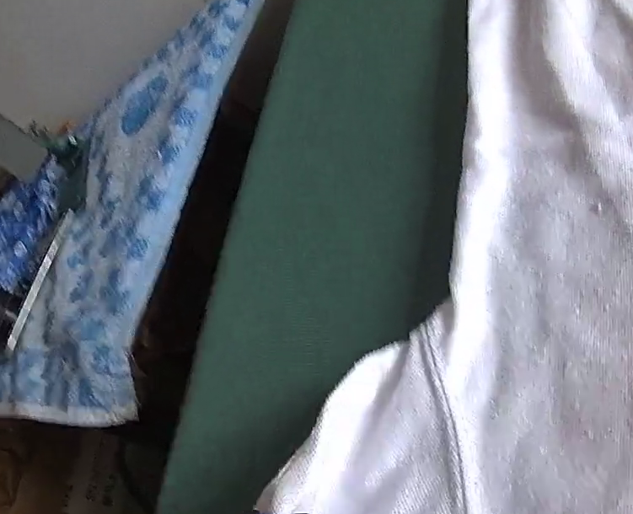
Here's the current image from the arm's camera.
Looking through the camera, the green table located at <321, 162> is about 314 mm away.
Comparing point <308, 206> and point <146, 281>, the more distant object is point <146, 281>.
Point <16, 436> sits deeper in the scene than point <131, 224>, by 508 mm.
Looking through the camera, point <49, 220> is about 700 mm away.
